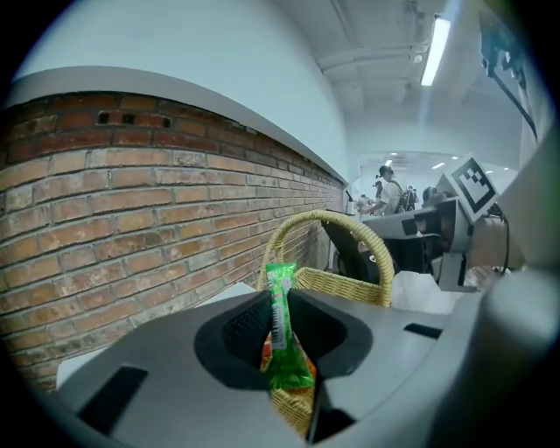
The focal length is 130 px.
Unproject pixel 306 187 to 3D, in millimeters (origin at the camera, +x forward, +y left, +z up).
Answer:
(1087, -241, 321)

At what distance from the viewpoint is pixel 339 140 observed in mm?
1603

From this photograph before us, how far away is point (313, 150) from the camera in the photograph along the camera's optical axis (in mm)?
825

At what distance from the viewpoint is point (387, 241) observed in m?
0.15

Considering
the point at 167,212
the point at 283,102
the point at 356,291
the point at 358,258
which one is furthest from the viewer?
the point at 358,258

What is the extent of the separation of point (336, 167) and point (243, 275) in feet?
5.02

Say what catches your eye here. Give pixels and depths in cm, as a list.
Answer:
- handle (325, 215): 11.7 cm
- packet (282, 338): 9.5 cm

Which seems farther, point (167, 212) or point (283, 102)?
point (283, 102)

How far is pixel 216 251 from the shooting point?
46.8 centimetres

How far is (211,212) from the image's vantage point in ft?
1.45

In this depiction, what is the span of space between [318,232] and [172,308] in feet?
4.43

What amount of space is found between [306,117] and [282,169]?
15.72 inches

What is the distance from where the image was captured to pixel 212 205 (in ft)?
1.46

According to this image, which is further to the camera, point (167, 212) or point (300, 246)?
point (300, 246)

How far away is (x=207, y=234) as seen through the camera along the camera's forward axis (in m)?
0.44

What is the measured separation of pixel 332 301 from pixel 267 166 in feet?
2.28

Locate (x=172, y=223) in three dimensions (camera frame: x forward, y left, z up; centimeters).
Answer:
(33.7, 31.8, 0.5)

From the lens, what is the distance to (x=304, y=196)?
106.5 centimetres
